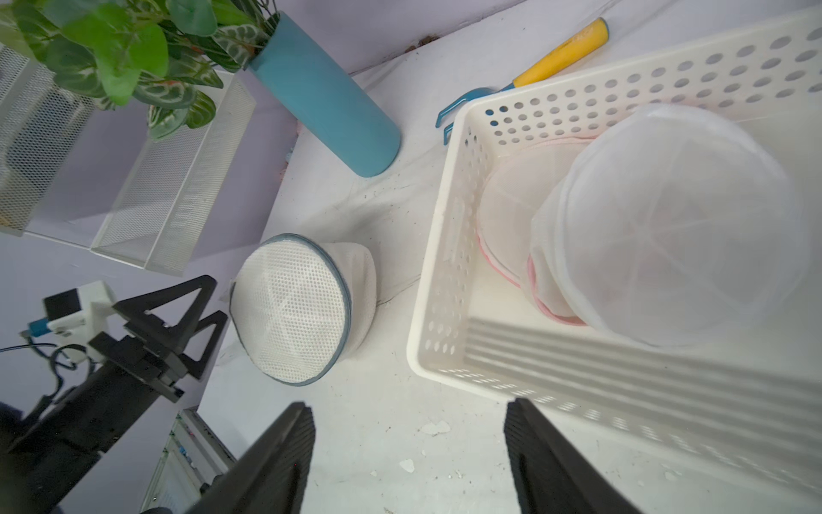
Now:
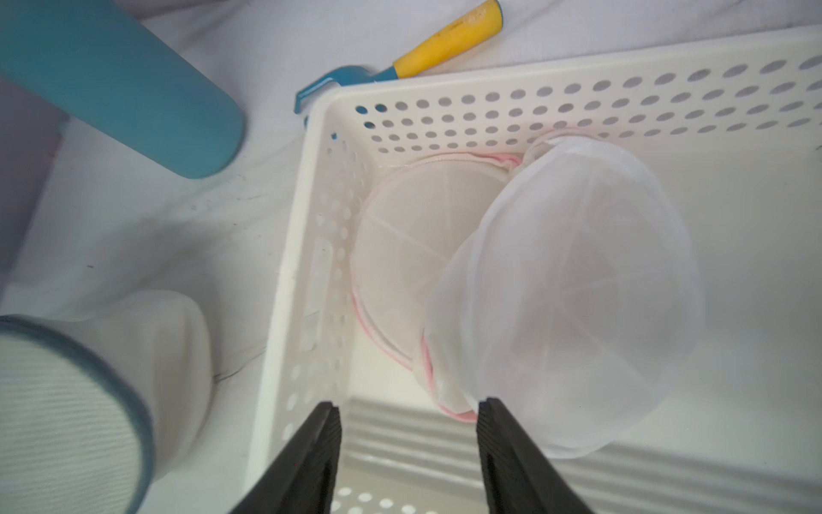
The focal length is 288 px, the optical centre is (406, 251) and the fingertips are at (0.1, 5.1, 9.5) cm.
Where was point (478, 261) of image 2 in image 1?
[565, 202]
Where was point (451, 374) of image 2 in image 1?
[549, 281]
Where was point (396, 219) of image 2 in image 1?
[511, 188]
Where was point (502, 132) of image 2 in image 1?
[601, 116]
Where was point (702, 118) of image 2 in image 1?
[805, 78]
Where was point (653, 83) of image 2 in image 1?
[735, 56]
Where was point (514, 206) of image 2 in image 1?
[598, 158]
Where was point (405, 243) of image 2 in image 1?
[518, 206]
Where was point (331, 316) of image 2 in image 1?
[461, 252]
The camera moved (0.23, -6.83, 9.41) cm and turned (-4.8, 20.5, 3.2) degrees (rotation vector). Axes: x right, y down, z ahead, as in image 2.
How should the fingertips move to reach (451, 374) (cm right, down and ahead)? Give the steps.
Match in image 1: (549, 281)
Lens distortion: small
With the camera's turn undone = (549, 281) rotated by (4.8, -20.5, -3.2) degrees = (436, 250)
Shift in y = 250 − 374 = -124 px
Pixels from centre = 250 − 251 = -1 px
Depth = (focal length × move down − pixels from centre × move ahead) / shift = (288 × (-6.83) − (-1) × 9.41) / (-124) = (-1967.04 − (-9.41)) / (-124) = -1957.63 / (-124) = 15.8 cm
Right of the camera ≈ 2.5 cm
Down from the camera ≈ 6.3 cm
Offset = (right, down, depth) − fingertips = (2.5, 6.3, 15.8) − (0.1, 5.1, 9.5) = (2.4, 1.2, 6.3) cm
If I closed now, would that point be between the fingertips? no
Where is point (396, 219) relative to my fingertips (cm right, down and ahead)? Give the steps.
Match in image 1: (511, 188)
Lens distortion: small
With the camera's turn undone = (511, 188) rotated by (4.8, -20.5, -3.2) degrees = (401, 164)
Shift in y = 164 − 219 = -55 px
Pixels from centre = 164 − 251 = -87 px
Depth = (focal length × move down − pixels from centre × move ahead) / shift = (288 × (-6.83) − (-87) × 9.41) / (-55) = (-1967.04 − (-818.67)) / (-55) = -1148.37 / (-55) = 20.9 cm
Right of the camera = (x − centre x) × depth / focal length = (396 − 406) × 20.9 / 288 = -0.7 cm
Down from the camera = (y − centre y) × depth / focal length = (219 − 251) × 20.9 / 288 = -2.3 cm
Offset = (right, down, depth) − fingertips = (-0.7, -2.3, 20.9) − (0.1, 5.1, 9.5) = (-0.8, -7.4, 11.4) cm
If I closed now, would that point be between the fingertips? no
